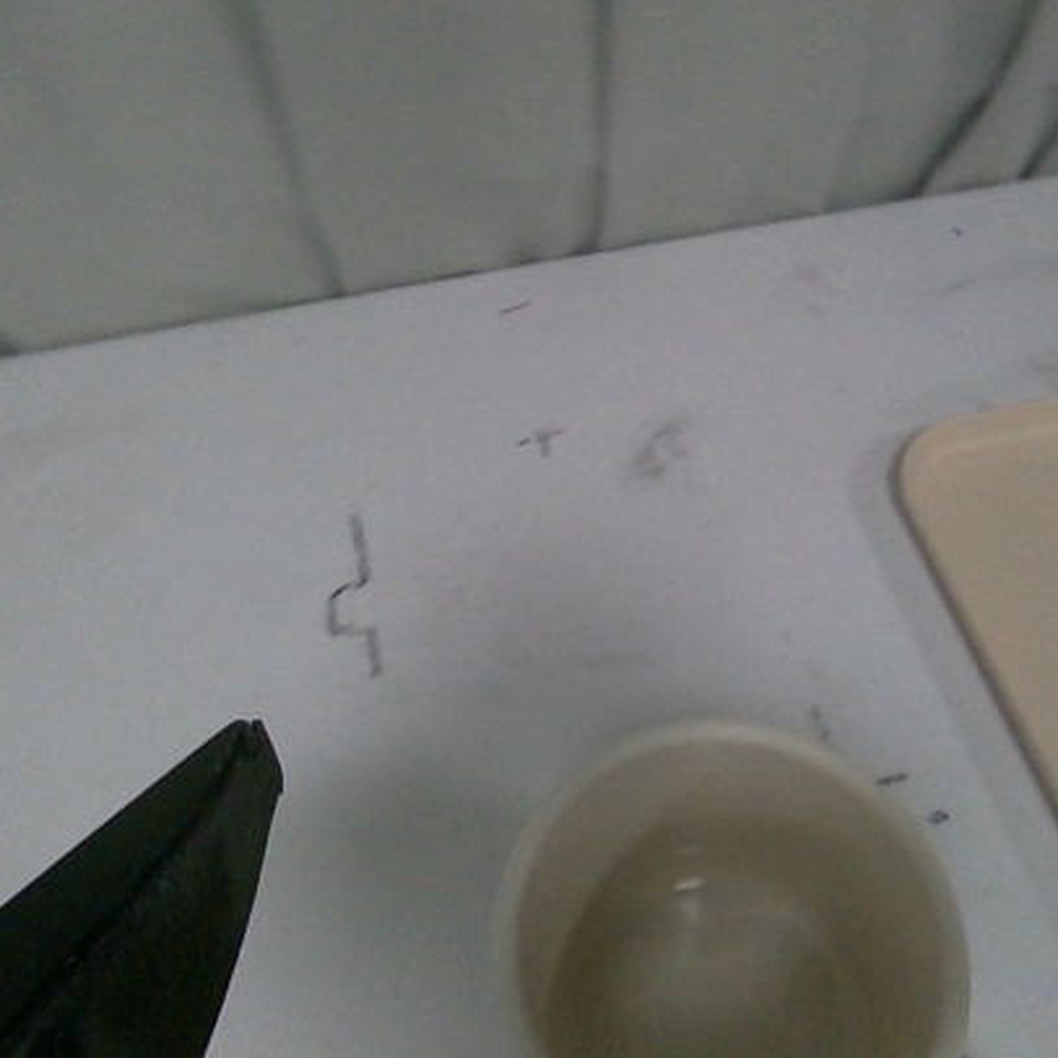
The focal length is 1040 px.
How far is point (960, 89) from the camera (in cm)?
44.8
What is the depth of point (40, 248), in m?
0.406
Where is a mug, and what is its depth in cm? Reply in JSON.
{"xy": [736, 926], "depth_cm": 29.1}
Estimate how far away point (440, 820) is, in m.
0.317
